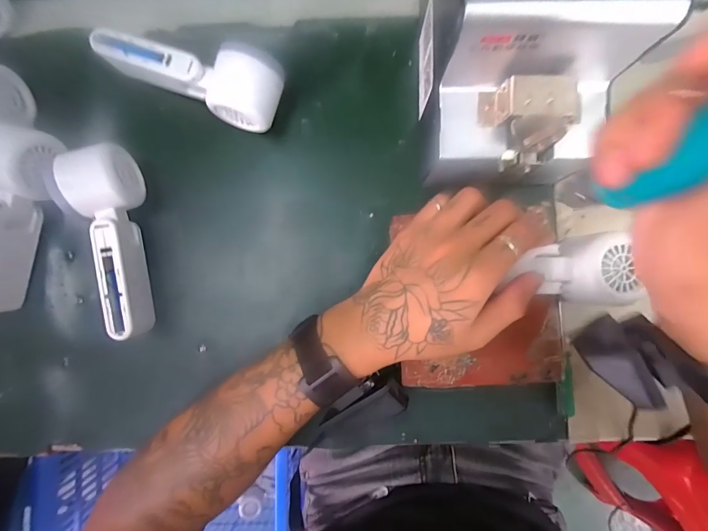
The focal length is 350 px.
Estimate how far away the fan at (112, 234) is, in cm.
30.3
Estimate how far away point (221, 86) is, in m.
0.29
